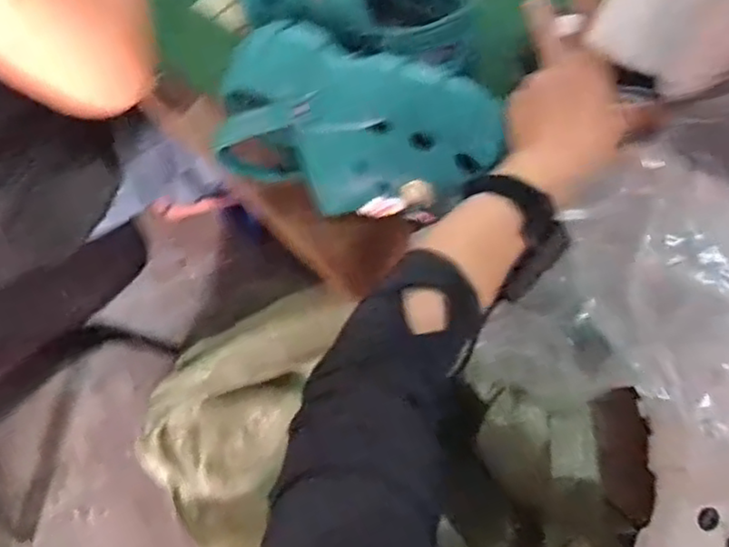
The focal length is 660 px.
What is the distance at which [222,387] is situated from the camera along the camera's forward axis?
608mm

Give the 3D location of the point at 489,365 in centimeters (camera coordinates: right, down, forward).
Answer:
(10.5, 7.7, 55.4)

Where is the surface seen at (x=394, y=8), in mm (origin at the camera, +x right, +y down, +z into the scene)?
(27, -242, 618)

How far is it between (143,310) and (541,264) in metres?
0.835

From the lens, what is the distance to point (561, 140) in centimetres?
48.0

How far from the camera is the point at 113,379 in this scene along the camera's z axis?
1155 millimetres

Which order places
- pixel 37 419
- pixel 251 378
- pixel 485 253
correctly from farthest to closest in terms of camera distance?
pixel 37 419
pixel 251 378
pixel 485 253

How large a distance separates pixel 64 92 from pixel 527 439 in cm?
48.2

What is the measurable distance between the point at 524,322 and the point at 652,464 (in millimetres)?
147

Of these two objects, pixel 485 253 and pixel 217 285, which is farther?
pixel 217 285

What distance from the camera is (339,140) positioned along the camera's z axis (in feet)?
1.759

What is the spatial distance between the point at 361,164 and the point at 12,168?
41.8 cm

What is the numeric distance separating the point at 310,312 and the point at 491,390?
17.3 centimetres

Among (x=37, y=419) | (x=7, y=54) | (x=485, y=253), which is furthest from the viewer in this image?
(x=37, y=419)

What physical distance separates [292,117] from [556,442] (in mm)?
347

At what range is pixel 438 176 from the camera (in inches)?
20.58

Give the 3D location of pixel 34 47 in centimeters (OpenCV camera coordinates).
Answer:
(-25.5, -17.4, 51.7)

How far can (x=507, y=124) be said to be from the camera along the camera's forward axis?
0.505m

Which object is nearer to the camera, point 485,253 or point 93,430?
point 485,253

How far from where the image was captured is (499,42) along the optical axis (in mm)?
618

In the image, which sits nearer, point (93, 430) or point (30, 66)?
point (30, 66)

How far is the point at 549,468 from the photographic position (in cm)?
56.0

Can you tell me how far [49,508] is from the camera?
1.072m
